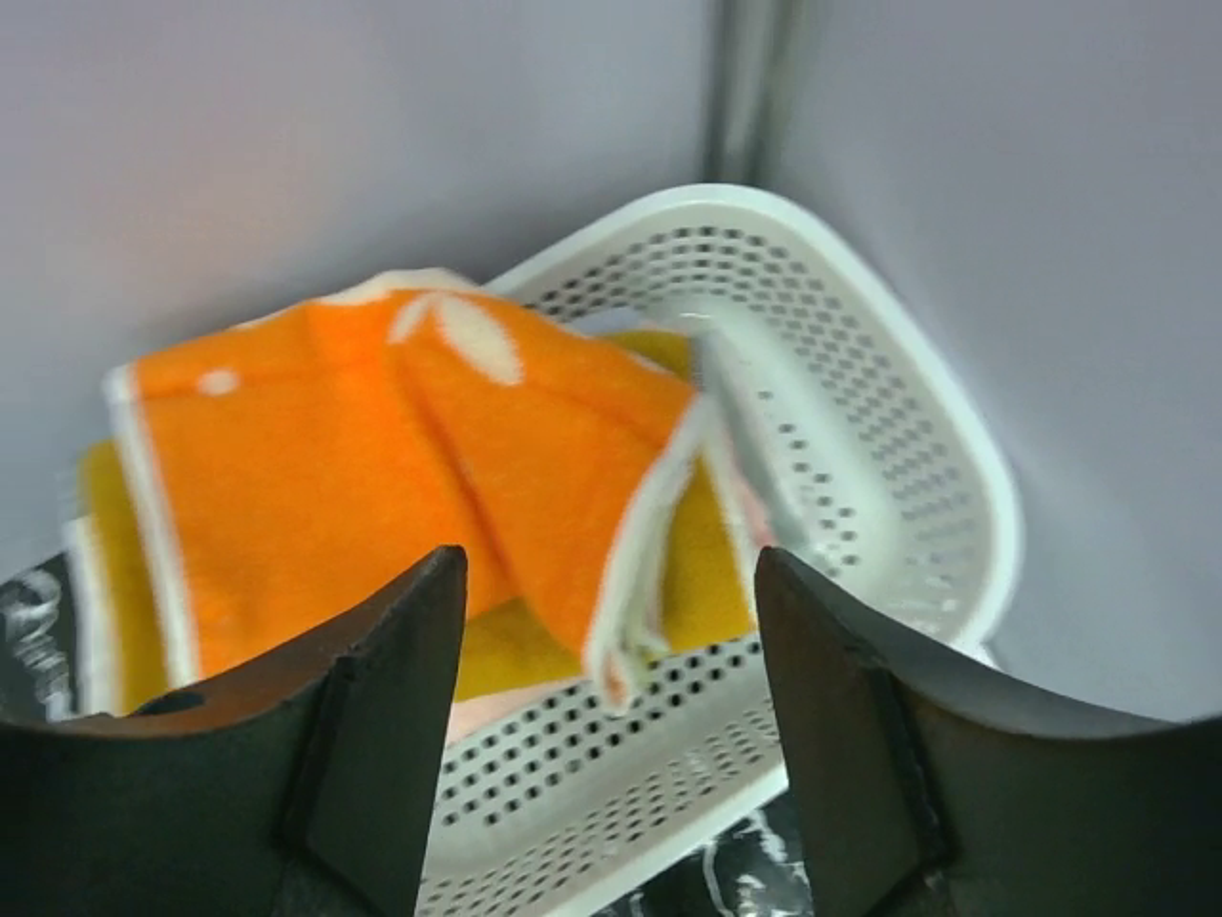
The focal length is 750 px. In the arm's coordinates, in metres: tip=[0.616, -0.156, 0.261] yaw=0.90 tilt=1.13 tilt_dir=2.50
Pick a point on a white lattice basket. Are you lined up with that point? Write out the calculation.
White lattice basket: pixel (566, 803)
Where the gripper would land if it went straight down: (632, 602)
Offset right in the picture: about -0.040 m
Offset up in the picture: about -0.086 m
Picture right, in the arm's axes = (cos(yaw), sin(yaw)) = (cos(0.90), sin(0.90)) = (0.622, 0.783)
Picture up, in the arm's axes = (-sin(yaw), cos(yaw)) = (-0.783, 0.622)
Move = offset right * picture right + offset up * picture up = -0.040 * (0.622, 0.783) + (-0.086) * (-0.783, 0.622) = (0.042, -0.085) m
Target = tip + move = (0.616, -0.156) + (0.042, -0.085) = (0.658, -0.241) m
Distance to move = sqrt(0.042^2 + (-0.085)^2) = 0.095 m
Lined up (within 0.02 m)? 0.095 >= 0.02, so no
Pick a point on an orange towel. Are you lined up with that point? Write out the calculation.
Orange towel: pixel (384, 421)
Where the gripper would land if it went straight down: (632, 602)
Offset right in the picture: about -0.093 m
Offset up in the picture: about 0.069 m
Picture right, in the arm's axes = (cos(yaw), sin(yaw)) = (cos(0.90), sin(0.90)) = (0.622, 0.783)
Picture up, in the arm's axes = (-sin(yaw), cos(yaw)) = (-0.783, 0.622)
Move = offset right * picture right + offset up * picture up = -0.093 * (0.622, 0.783) + 0.069 * (-0.783, 0.622) = (-0.112, -0.030) m
Target = tip + move = (0.616, -0.156) + (-0.112, -0.030) = (0.504, -0.186) m
Distance to move = sqrt((-0.112)^2 + (-0.030)^2) = 0.116 m
Lined up (within 0.02 m)? 0.116 >= 0.02, so no
